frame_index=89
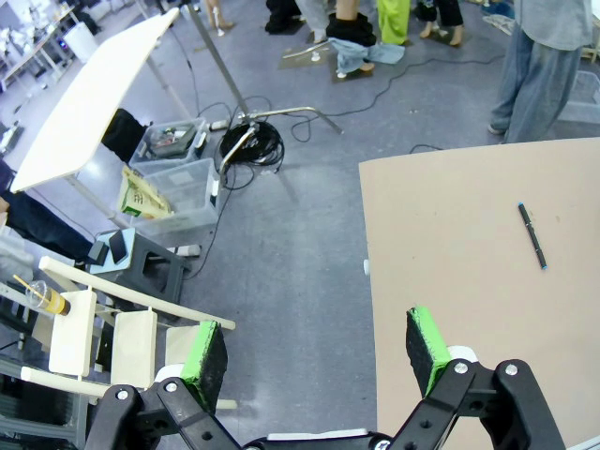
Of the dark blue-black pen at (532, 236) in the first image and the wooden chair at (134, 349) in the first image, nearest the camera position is the dark blue-black pen.
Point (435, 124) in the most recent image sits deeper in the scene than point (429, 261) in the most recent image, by 4.0 feet.
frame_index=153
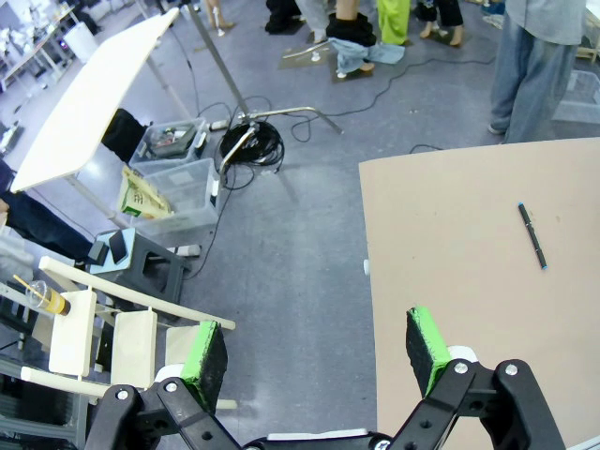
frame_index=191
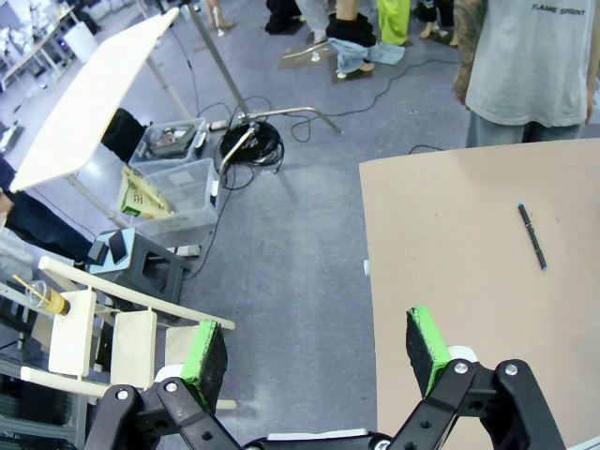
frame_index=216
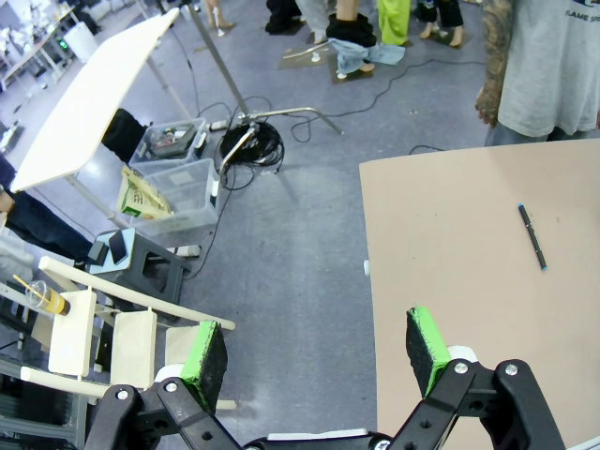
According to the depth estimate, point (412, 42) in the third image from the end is 7.0 feet from the camera.
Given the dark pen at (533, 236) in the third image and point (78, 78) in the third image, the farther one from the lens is point (78, 78) in the third image.
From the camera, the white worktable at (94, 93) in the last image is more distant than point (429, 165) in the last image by 2.2 feet.
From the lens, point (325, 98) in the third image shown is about 6.8 feet away.
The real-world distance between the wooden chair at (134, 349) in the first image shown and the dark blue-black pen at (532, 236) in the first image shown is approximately 4.2 feet.
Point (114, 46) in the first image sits 5.1 feet from the camera.
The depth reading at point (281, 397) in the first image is 4.2 feet.
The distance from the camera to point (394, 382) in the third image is 1.5 feet.
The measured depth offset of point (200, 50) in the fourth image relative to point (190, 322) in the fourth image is 4.7 feet.
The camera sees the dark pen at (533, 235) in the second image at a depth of 1.6 feet.
